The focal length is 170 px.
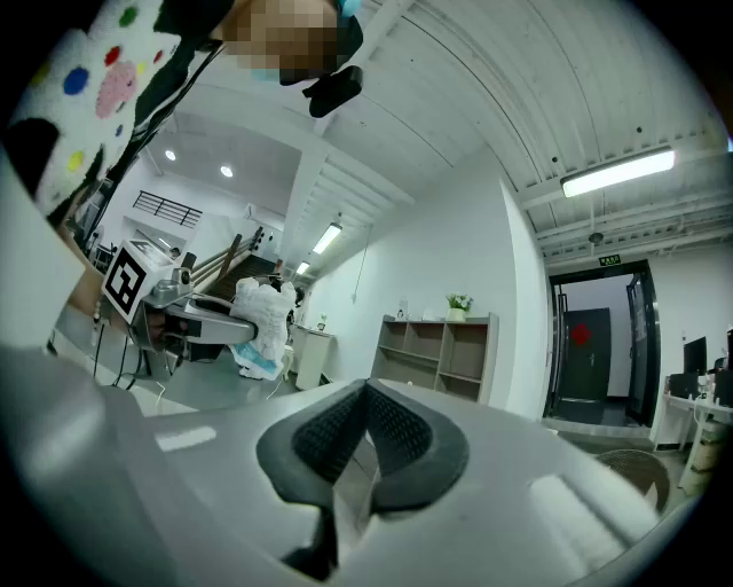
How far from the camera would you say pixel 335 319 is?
2.754 meters

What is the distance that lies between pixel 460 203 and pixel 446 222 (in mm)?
210

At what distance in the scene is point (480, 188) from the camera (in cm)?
111.5

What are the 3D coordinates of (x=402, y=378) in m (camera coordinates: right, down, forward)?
(0.271, 0.661, 1.205)

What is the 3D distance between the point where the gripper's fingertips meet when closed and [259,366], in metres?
0.132

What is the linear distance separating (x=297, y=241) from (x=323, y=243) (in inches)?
48.13

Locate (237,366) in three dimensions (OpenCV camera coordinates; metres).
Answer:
(-1.699, 0.992, 1.864)

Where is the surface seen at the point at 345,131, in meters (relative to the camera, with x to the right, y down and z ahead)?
(-0.214, -1.613, 1.369)

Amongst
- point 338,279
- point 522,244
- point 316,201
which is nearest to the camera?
point 522,244

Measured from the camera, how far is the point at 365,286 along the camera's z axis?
221.8 cm

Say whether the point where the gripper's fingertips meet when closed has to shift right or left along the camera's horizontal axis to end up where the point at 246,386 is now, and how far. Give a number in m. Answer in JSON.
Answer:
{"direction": "left", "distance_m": 1.215}

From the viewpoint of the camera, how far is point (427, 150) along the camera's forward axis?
1.403 metres

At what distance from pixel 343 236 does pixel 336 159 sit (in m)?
1.670

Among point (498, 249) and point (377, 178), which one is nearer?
point (498, 249)

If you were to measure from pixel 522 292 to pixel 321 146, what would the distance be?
2.098 m

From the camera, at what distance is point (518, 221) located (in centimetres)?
103.6

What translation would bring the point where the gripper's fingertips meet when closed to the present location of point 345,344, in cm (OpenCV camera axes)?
(-26.9, 64.1, 207.3)

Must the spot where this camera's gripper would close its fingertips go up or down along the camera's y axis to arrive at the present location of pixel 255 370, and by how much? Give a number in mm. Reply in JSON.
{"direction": "down", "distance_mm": 37}

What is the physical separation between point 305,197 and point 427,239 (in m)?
1.831

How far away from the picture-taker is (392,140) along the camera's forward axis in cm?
139.0

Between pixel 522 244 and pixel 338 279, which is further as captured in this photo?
pixel 338 279

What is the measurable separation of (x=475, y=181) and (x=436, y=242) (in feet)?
2.094

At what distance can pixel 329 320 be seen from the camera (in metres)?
2.971

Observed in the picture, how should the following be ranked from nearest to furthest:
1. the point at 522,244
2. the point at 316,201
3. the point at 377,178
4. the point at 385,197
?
the point at 522,244, the point at 377,178, the point at 385,197, the point at 316,201

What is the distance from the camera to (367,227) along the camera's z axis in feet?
9.372

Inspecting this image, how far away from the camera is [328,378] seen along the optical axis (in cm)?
225.3

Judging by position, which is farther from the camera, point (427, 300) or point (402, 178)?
point (402, 178)
